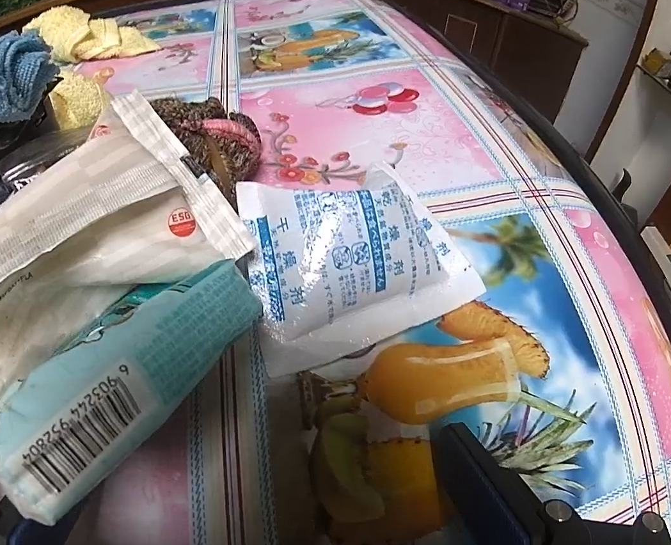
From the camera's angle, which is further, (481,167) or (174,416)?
(481,167)

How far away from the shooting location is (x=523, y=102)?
274 mm

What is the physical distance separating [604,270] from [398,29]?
0.884ft

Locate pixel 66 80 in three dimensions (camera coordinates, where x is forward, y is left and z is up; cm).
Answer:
(16.6, 14.4, 11.5)

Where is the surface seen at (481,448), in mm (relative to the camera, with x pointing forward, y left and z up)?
(96, -42, -46)

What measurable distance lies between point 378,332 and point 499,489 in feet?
0.217

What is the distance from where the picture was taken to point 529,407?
120 millimetres

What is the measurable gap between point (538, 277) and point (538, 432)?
6.5 centimetres

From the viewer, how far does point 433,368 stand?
0.425 ft

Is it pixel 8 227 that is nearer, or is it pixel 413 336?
pixel 8 227

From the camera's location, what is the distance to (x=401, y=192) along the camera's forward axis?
0.137m

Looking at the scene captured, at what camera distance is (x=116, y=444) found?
0.203 ft

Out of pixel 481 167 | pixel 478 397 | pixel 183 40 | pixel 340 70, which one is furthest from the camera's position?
pixel 183 40

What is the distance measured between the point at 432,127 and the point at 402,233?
0.111m

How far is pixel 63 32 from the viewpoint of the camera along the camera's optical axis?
266mm

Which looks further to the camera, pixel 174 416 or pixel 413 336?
pixel 413 336

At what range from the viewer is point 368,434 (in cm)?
11.4

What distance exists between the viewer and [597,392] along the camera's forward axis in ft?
0.401

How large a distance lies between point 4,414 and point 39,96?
0.107 m

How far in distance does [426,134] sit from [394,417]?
0.155 meters

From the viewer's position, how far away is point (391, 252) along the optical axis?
131 millimetres

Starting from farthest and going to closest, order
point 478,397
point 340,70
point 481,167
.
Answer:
point 340,70 → point 481,167 → point 478,397

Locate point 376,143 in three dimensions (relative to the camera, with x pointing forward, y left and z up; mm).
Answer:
(205, -24, 69)
